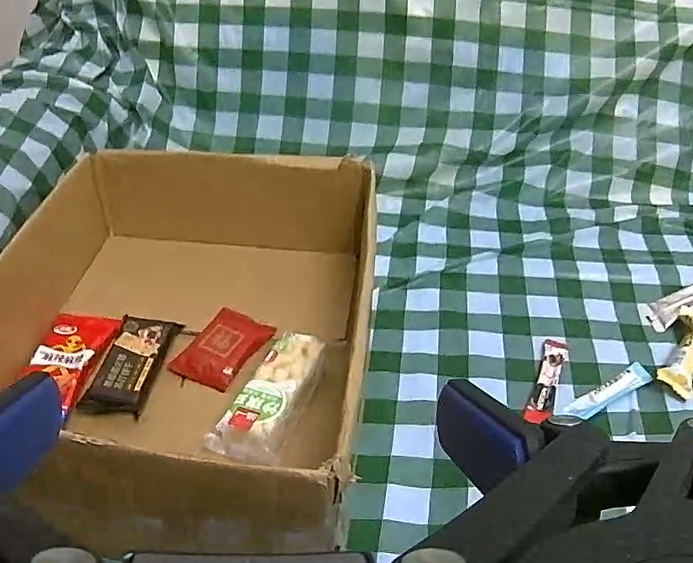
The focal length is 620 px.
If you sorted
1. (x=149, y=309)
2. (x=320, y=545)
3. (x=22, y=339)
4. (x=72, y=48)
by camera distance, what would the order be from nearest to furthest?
(x=320, y=545), (x=22, y=339), (x=149, y=309), (x=72, y=48)

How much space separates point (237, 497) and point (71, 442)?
0.307 ft

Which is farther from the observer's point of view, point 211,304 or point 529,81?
point 529,81

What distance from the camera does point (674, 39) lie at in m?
0.685

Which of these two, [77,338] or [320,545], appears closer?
[320,545]

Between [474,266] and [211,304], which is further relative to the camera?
[474,266]

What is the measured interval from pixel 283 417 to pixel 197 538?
10.7 centimetres

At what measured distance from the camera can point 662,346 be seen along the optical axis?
0.542m

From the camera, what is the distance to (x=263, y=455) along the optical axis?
1.333ft

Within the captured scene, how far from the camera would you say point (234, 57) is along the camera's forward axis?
2.503ft

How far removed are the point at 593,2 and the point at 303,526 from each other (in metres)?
0.687

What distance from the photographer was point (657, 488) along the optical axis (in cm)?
7.6

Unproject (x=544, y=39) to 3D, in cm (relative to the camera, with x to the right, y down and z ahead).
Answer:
(25.4, -29.2, 71.2)

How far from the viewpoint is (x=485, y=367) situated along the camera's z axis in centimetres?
53.4

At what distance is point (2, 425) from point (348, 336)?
1.329 feet

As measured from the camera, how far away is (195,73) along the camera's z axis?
0.770 metres

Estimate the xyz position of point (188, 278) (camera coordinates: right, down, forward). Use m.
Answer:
(-0.149, -0.003, 0.581)

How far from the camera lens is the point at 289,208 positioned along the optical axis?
0.592 metres

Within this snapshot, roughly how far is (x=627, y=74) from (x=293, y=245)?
0.475m

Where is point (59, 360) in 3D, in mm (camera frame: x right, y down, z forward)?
(-229, 67, 469)

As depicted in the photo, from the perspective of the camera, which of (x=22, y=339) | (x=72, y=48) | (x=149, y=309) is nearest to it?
(x=22, y=339)

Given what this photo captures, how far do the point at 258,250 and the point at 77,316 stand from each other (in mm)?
191

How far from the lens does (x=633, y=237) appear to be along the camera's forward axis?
0.668 metres
